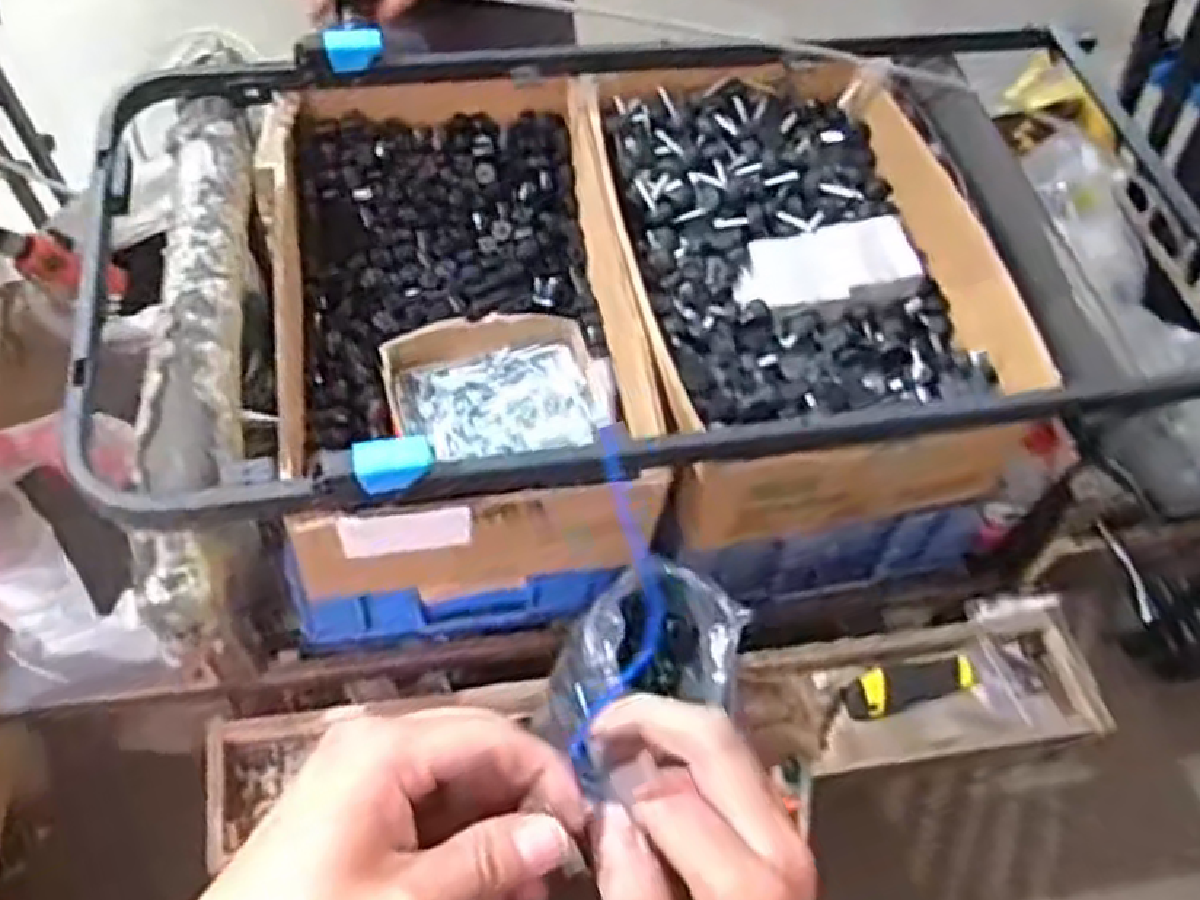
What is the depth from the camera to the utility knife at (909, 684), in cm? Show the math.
Edges: (842, 707), (972, 664)
Real size parallel to the image plane ~ 13.9 cm
Apparent size = sqrt((972 - 842)**2 + (707 - 664)**2) = 137 px
Focal length ~ 1040 px
Depth = focal length * real size / apparent size = 1040 * 13.9 / 137 = 105.5 cm
